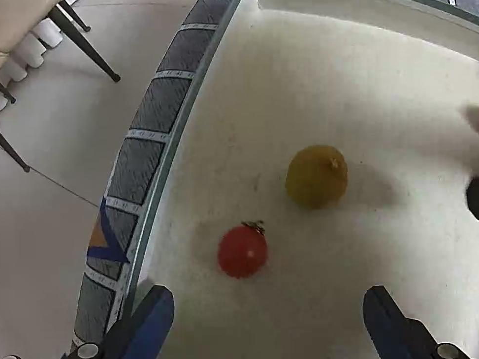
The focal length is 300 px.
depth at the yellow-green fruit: 12 centimeters
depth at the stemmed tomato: 12 centimeters
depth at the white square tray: 14 centimeters
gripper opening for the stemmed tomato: 2 centimeters
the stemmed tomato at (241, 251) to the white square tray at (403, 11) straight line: 17 centimeters
